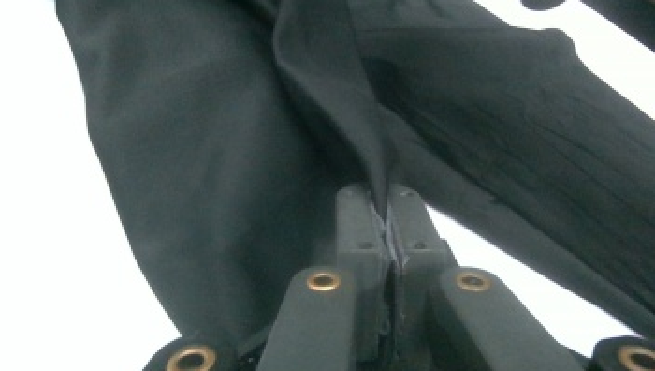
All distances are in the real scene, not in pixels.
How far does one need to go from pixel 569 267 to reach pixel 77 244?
0.190 m

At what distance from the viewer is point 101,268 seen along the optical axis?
0.107 meters

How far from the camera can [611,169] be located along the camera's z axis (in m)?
0.237

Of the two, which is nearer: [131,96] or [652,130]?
[131,96]

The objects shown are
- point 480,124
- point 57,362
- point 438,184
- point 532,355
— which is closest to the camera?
point 532,355

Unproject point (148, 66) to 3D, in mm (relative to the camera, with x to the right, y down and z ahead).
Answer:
(-63, -42, 145)

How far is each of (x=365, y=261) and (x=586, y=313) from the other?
5.45 inches

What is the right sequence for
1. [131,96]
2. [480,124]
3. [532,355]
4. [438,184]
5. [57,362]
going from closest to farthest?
[532,355] < [57,362] < [131,96] < [438,184] < [480,124]

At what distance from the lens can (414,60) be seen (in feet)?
0.759

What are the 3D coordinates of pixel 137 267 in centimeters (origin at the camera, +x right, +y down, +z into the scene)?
(-4.6, 2.0, 9.9)

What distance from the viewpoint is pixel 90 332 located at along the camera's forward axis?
0.351 ft

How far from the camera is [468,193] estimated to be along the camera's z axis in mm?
185

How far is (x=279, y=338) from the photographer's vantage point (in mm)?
58

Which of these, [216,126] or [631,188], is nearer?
[216,126]

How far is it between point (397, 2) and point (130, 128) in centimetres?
20.5

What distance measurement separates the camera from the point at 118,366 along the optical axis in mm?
104

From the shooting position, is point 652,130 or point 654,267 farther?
point 652,130

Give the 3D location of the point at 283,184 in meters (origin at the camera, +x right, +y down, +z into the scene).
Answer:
(-0.014, 0.000, 0.131)

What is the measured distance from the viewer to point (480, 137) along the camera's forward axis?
215 mm

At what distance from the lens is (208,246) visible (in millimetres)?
103

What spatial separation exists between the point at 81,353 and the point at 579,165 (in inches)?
9.77

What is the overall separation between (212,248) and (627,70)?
1.249 ft
